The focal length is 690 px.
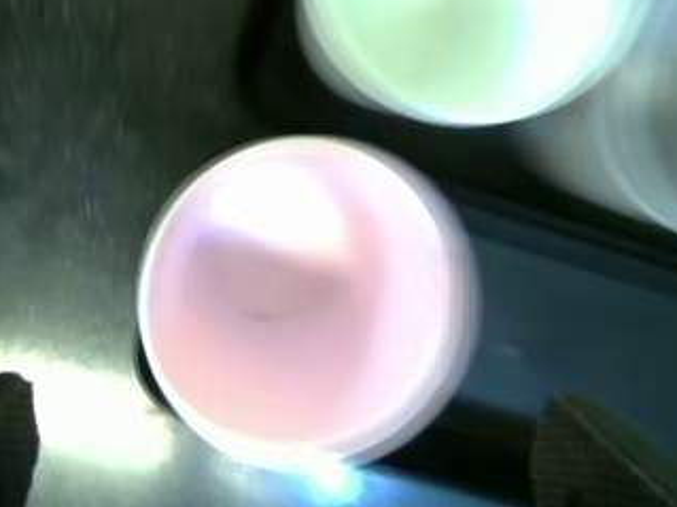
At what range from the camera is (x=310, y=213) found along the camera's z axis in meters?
0.178

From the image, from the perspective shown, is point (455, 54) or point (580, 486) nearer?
point (580, 486)

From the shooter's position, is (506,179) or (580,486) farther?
(506,179)

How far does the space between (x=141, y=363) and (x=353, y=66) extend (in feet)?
0.463

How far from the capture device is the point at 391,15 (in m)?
0.185

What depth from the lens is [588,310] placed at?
0.283 metres

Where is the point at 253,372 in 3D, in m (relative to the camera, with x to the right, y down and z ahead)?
(-0.023, 0.031, 0.182)

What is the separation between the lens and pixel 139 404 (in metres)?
0.254

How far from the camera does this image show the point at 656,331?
0.944ft

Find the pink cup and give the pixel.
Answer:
(304, 298)

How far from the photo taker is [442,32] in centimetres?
18.8

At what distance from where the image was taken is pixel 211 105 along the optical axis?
251mm

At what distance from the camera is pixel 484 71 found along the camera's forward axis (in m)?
0.184

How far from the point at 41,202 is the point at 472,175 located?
16.2 centimetres

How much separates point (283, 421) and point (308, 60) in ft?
0.458

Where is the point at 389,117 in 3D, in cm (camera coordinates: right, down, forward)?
(1.9, -5.2, 26.3)

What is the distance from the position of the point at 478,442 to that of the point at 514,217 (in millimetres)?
88

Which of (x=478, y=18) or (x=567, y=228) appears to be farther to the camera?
(x=567, y=228)
